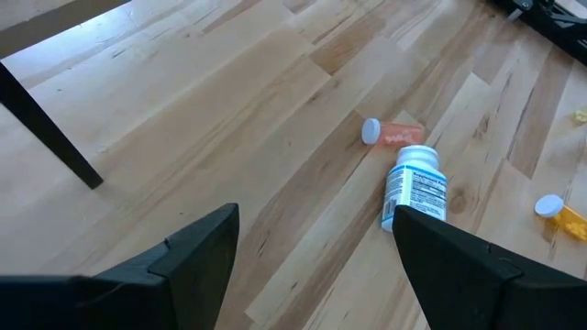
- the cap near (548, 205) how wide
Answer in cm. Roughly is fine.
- My estimate is 3 cm.
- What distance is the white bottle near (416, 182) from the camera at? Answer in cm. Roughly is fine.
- Close to 27 cm.
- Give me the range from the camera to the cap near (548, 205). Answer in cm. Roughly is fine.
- The camera is 33 cm from the cap near (548, 205).
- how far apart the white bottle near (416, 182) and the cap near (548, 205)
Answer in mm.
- I'd say 183 mm.
